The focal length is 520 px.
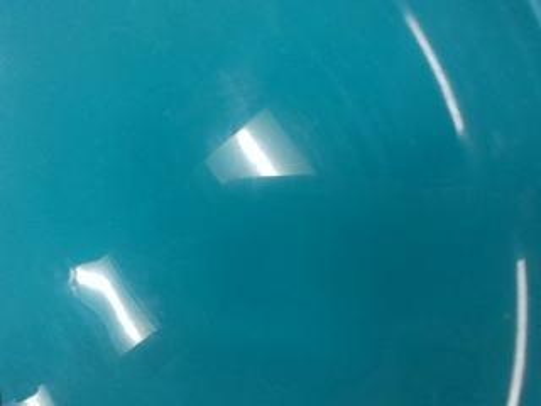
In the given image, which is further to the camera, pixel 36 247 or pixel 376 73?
pixel 36 247

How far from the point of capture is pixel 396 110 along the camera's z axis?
6.8 cm

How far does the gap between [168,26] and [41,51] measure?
1.04 inches

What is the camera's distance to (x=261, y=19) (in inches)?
2.93

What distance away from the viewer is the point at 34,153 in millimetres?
94

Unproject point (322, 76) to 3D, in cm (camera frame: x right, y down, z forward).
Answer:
(0.6, -1.7, 7.2)

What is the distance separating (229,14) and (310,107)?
0.73 inches

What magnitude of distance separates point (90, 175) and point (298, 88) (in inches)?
1.59

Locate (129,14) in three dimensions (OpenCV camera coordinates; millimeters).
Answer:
(-24, -30, 83)

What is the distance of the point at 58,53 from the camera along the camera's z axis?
0.293 ft

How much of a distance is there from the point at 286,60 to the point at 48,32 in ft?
0.147

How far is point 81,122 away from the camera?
0.089 metres

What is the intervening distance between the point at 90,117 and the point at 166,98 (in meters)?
0.016

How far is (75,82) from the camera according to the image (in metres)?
0.089

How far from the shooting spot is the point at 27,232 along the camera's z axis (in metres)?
0.097

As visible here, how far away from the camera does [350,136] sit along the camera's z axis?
2.81 inches

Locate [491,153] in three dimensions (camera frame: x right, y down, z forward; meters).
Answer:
(0.026, -0.006, 0.064)

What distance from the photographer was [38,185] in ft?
0.310

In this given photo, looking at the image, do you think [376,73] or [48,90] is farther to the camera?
[48,90]

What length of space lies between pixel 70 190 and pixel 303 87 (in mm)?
47
